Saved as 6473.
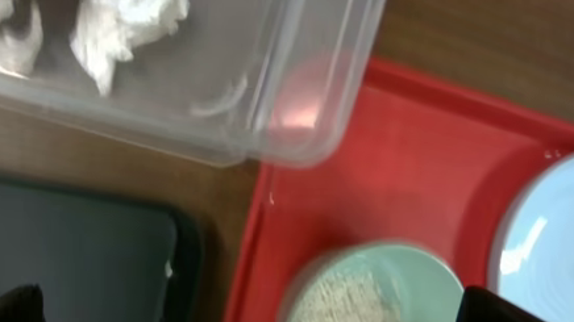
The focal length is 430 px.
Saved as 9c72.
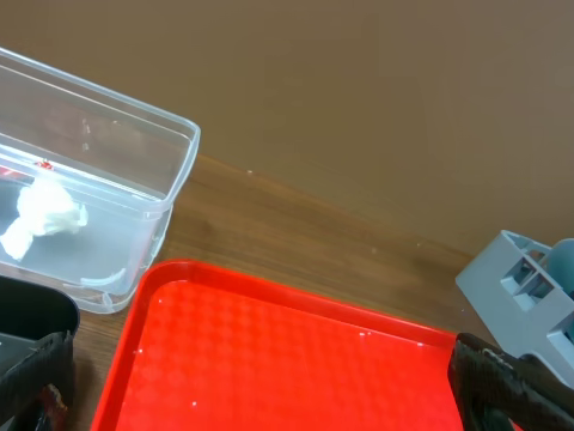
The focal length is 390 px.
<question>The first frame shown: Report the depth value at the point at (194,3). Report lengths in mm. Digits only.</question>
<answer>245</answer>
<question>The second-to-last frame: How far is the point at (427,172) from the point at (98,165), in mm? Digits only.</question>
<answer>215</answer>
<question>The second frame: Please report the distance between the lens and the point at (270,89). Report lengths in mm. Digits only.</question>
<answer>569</answer>
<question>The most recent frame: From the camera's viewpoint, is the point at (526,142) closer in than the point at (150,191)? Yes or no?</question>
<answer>no</answer>
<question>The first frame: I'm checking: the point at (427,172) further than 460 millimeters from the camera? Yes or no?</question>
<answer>no</answer>
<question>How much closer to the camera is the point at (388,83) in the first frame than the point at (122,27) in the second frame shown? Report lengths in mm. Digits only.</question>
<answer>230</answer>
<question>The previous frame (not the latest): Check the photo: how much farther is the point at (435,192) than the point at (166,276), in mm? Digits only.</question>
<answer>62</answer>
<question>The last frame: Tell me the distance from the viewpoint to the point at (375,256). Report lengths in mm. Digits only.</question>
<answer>567</answer>
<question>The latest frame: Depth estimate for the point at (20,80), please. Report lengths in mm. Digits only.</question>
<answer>370</answer>
